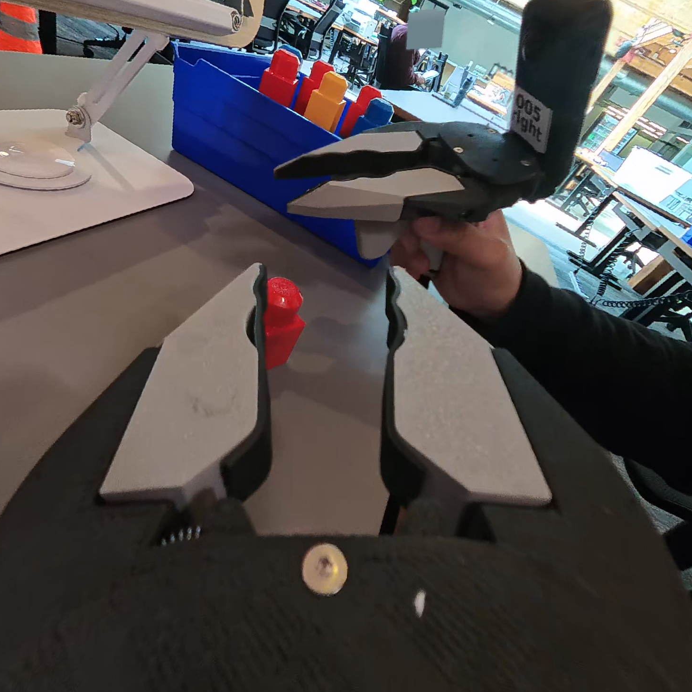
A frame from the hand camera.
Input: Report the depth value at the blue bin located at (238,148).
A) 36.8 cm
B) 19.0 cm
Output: A) 36.8 cm
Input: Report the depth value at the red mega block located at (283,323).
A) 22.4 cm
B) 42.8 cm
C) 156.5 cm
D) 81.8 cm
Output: A) 22.4 cm
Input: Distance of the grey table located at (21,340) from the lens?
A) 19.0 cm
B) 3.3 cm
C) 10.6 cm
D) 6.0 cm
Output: A) 19.0 cm
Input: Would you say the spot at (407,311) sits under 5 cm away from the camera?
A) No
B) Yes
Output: A) No
